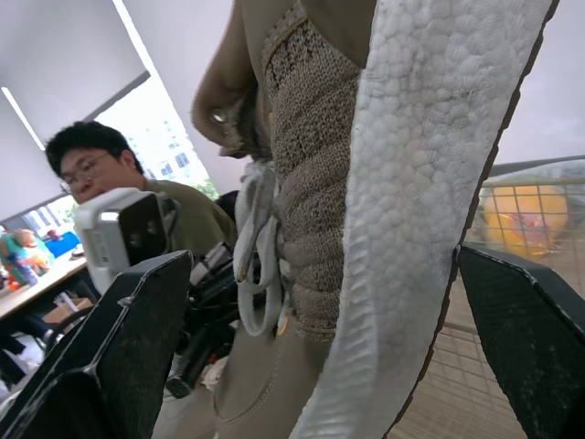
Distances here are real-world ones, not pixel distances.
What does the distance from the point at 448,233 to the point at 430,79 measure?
39 mm

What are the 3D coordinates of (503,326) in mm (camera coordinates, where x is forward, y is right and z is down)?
(79, 47, 23)

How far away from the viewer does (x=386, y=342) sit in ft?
0.315

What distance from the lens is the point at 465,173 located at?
0.294 feet

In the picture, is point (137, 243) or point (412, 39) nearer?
point (412, 39)

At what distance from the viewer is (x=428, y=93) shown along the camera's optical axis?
81mm

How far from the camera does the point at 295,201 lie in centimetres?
9.9

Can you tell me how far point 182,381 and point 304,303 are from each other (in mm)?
101

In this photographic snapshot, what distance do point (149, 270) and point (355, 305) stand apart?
51mm

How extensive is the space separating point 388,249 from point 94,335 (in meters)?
0.065

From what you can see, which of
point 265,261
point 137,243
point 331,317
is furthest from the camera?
point 137,243

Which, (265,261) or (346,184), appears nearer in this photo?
(346,184)

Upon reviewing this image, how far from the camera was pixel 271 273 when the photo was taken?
5.79 inches

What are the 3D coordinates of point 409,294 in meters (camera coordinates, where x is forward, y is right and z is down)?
(0.094, 0.031, 0.019)

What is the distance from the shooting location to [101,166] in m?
0.901

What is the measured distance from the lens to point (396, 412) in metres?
0.109

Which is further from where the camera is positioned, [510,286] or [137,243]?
[137,243]

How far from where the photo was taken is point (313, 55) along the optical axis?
8.2cm

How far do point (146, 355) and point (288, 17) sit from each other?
8.2cm

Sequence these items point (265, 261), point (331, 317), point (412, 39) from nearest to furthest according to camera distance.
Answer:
point (412, 39)
point (331, 317)
point (265, 261)

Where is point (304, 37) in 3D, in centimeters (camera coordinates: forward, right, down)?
(8.3, 0.3, -4.3)

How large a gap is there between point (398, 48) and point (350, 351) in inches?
2.95

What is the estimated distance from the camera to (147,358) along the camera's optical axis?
0.072m
